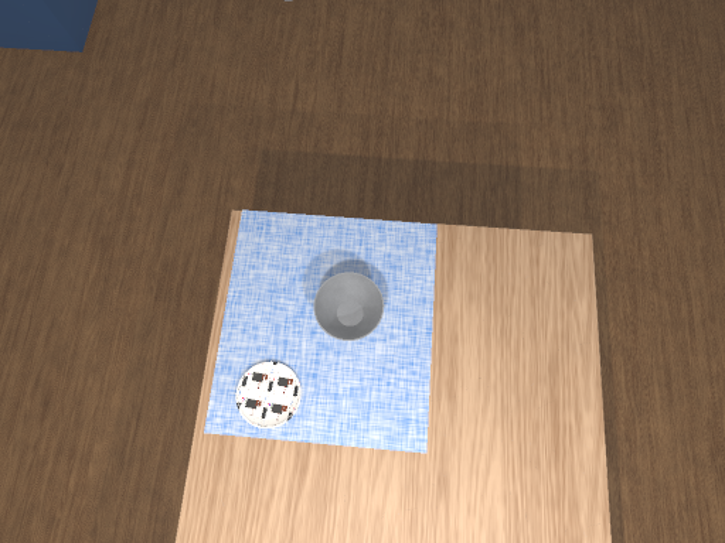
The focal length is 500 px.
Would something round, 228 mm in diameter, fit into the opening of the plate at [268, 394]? no
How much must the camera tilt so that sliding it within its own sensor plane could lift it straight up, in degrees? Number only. 73
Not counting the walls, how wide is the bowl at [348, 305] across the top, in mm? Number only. 133
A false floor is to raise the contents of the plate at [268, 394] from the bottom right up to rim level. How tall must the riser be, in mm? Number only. 7
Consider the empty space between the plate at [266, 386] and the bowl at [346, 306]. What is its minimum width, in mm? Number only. 113
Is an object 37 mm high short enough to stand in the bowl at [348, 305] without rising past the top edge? yes
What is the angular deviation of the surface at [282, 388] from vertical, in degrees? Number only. 90
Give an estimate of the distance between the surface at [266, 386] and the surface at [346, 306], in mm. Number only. 229
